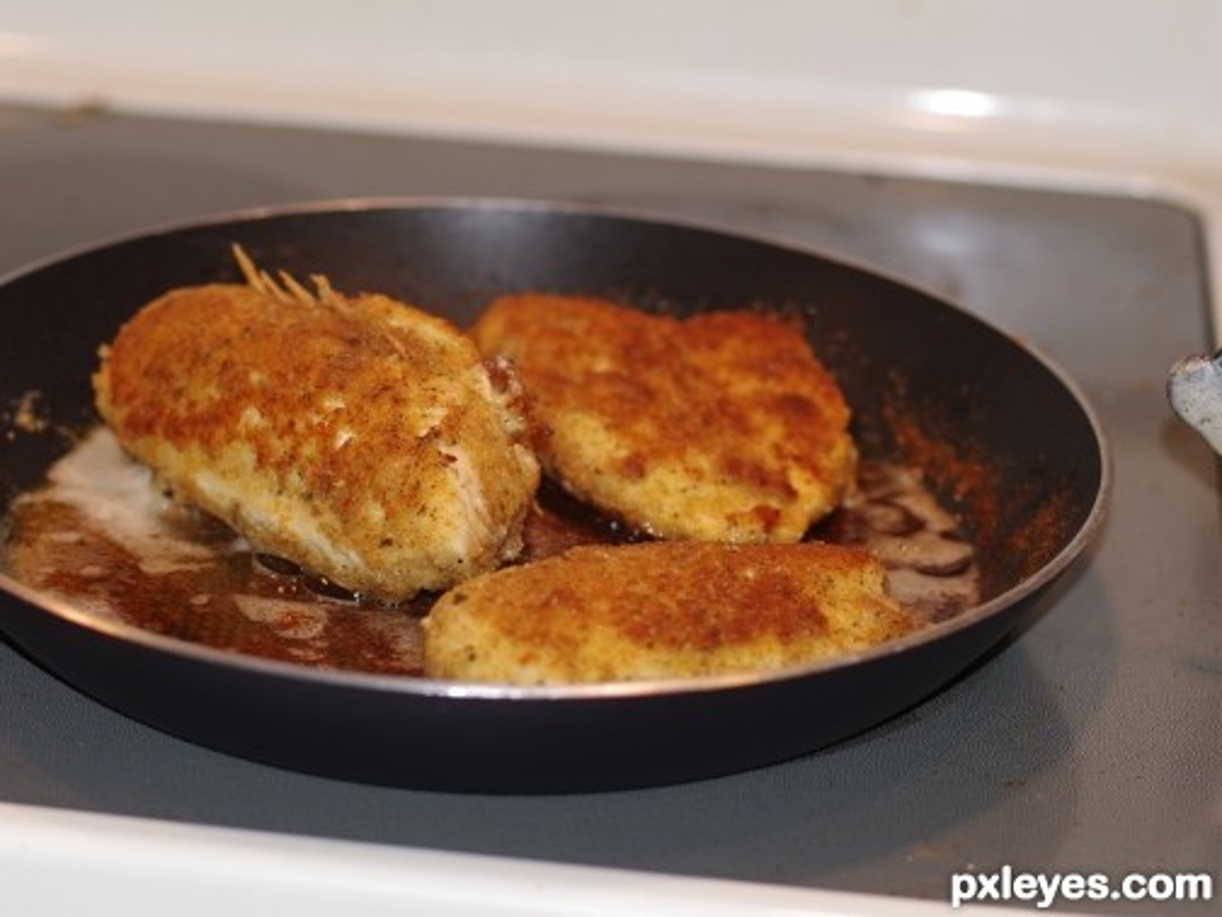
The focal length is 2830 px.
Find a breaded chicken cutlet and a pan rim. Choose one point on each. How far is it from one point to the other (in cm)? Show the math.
Breaded chicken cutlet: pixel (663, 614), depth ≈ 65.9 cm
Pan rim: pixel (418, 680), depth ≈ 61.1 cm
Gap across the image ≈ 5.7 cm
Depth gap = 65.9 - 61.1 = 4.8 cm
Total distance = √(gap across the image² + depth gap²) = √(5.7² + 4.8²) = 7.5 cm
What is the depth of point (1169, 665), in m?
0.724
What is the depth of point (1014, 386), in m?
0.793
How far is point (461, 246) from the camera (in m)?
0.862
